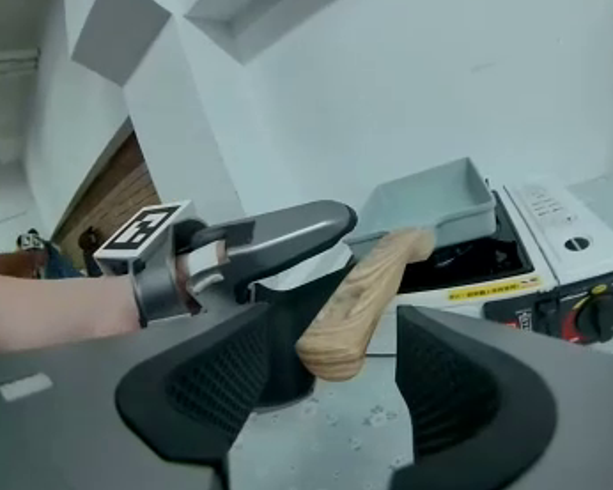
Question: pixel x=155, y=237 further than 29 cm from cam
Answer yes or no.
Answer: No

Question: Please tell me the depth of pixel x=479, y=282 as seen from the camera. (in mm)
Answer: 209 mm

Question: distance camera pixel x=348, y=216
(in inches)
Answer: 6.4 in

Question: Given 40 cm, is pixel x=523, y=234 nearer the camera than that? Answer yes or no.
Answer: Yes

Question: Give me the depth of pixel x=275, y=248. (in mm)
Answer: 156 mm

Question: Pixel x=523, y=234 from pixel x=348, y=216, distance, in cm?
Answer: 20.4 cm

